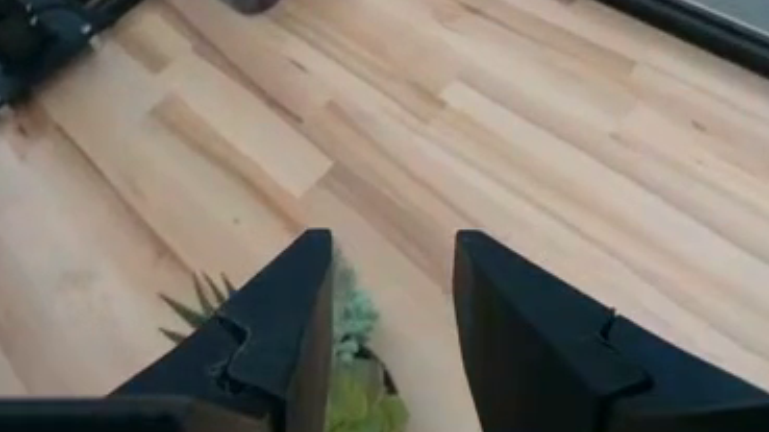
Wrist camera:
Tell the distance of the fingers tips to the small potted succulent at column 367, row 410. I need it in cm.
26.2 cm
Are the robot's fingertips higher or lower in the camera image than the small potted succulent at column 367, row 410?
higher
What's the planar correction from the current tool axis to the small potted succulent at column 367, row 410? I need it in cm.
0.5 cm to the right, 19.2 cm down
